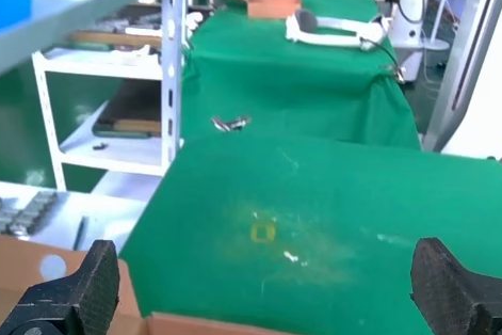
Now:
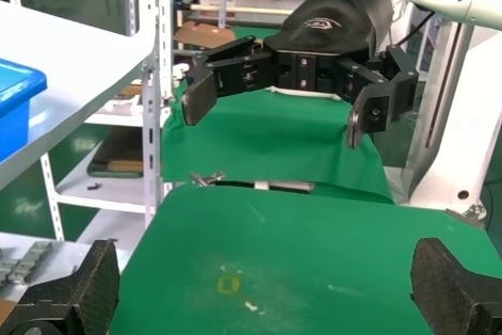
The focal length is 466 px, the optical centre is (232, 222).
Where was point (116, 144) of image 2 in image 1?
[123, 104]
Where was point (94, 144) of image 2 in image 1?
[98, 104]
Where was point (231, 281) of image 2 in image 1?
[266, 229]
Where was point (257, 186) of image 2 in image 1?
hidden
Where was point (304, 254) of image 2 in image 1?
[346, 202]
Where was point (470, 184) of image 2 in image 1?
[498, 149]
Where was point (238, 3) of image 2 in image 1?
out of view
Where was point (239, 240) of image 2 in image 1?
[271, 186]
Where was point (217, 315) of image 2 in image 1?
[253, 265]
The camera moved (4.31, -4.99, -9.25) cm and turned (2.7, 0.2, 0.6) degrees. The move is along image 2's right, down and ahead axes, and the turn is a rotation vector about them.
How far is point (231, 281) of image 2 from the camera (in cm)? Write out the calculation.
Same point in image 1: (266, 229)
Lens distortion: small
Corrected for the turn = (266, 229) rotated by (-2.7, -0.2, -0.6) degrees = (265, 251)
Parallax in x = 265 - 231 = 34 px
Pixels from centre = 265 - 232 = 33 px
Depth = (focal length * move right - pixels from centre * move ahead) / parallax = (466 * 4.31 - 33 * (-9.25)) / 34 = (2008.46 - (-305.25)) / 34 = 2313.71 / 34 = 68.1 cm
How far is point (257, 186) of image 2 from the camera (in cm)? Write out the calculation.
Same point in image 1: hidden, so can't triangulate
Depth: about 148.3 cm
